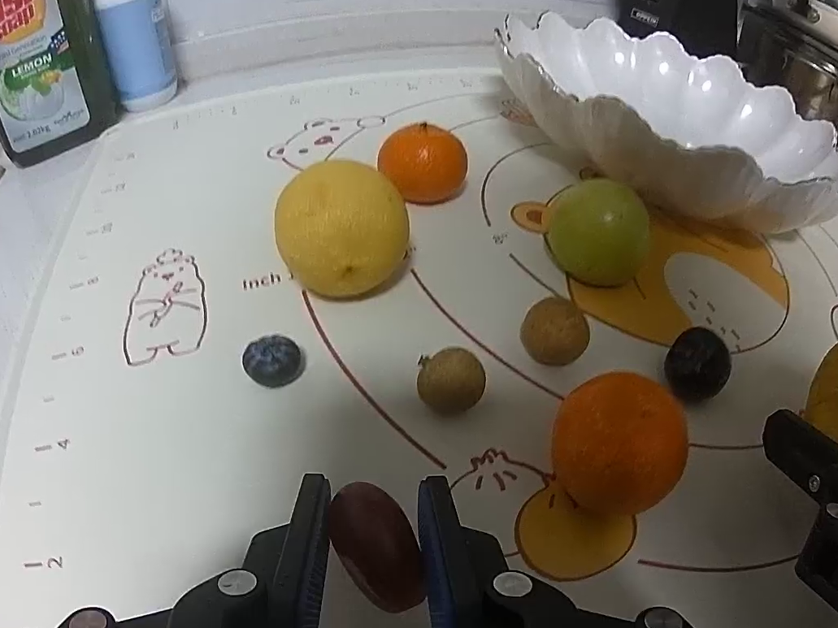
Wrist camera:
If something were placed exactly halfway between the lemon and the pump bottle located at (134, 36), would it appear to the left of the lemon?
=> Yes
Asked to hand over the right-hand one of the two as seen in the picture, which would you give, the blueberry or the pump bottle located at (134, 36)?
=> The blueberry
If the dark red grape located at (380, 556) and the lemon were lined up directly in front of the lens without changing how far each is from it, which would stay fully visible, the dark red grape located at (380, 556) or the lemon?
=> The dark red grape
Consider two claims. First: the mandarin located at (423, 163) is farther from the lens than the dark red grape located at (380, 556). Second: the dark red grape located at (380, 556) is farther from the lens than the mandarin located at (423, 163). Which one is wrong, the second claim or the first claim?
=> The second claim
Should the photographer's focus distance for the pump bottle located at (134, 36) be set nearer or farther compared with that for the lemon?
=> Farther
